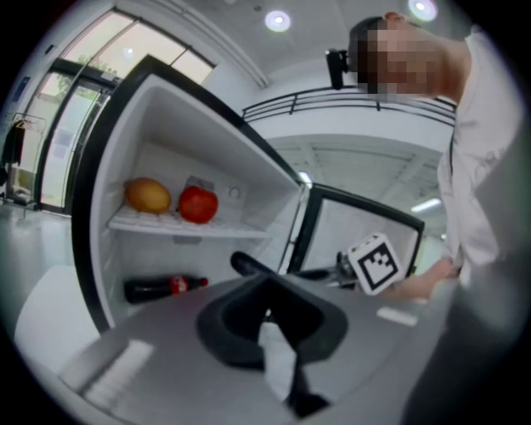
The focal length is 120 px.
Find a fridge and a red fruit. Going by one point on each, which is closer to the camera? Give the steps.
Fridge: pixel (161, 127), depth ≈ 14.1 cm
Red fruit: pixel (197, 204), depth ≈ 21.2 cm
Depths: 14.1 < 21.2
Answer: fridge
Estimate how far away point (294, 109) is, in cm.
201.9
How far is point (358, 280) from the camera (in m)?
0.133
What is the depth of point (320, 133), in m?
1.508
